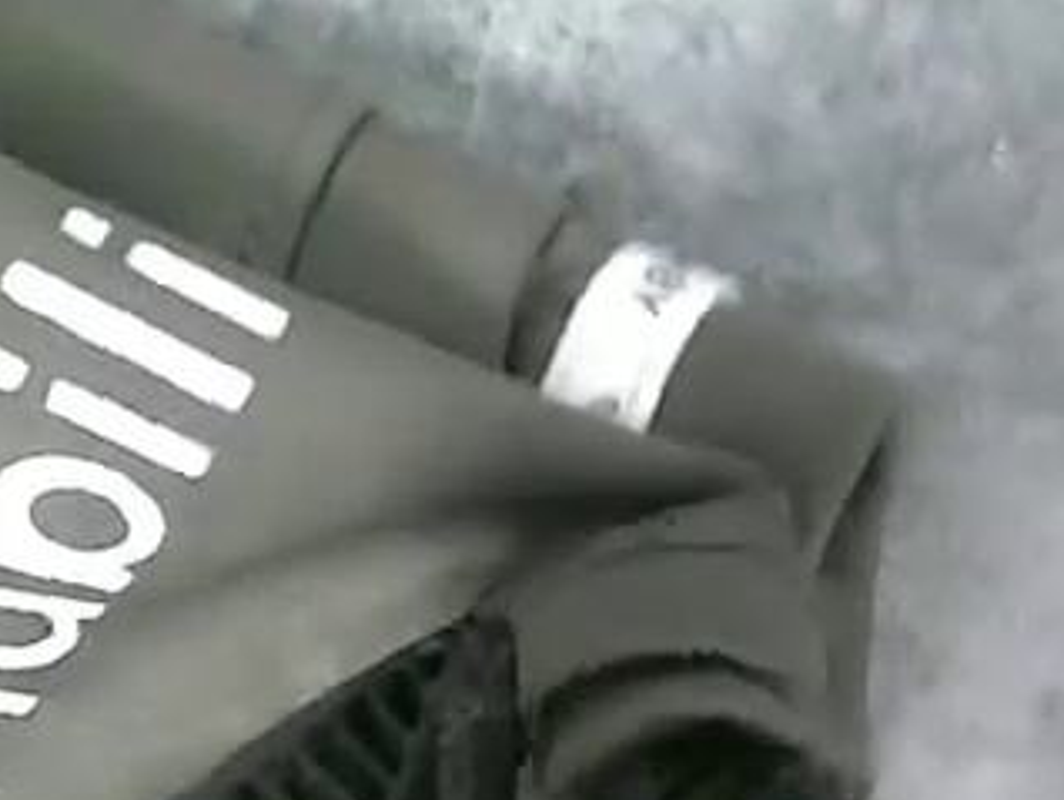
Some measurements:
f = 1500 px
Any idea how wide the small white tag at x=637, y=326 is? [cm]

approx. 1.0 cm

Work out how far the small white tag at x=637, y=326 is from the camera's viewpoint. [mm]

approx. 132 mm

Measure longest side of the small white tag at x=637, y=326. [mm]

approx. 15 mm

